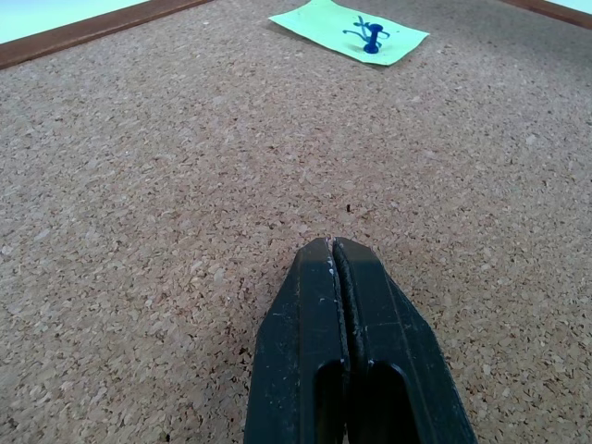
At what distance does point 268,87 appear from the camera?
16.2 centimetres

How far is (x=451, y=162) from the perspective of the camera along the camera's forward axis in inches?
5.51

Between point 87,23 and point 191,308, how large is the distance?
174mm

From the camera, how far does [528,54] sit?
201mm

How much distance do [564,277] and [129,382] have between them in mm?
128

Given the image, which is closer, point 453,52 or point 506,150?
point 506,150

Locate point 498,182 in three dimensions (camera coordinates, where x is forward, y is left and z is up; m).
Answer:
(0.135, -0.076, 0.016)

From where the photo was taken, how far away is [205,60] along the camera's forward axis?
173mm

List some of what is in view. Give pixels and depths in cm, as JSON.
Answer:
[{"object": "green note", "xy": [351, 30], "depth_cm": 20.1}]

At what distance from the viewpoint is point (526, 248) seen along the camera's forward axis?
4.62 inches

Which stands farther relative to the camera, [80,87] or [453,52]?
[453,52]

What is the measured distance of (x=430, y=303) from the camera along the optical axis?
10.3 cm

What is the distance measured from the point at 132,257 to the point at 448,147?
0.402ft

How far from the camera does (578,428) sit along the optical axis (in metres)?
0.086

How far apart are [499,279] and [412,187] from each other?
1.65 inches

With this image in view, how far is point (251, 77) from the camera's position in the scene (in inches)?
6.57

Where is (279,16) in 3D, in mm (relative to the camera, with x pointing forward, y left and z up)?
(206, 9, 120)

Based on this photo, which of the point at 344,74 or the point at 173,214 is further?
the point at 344,74
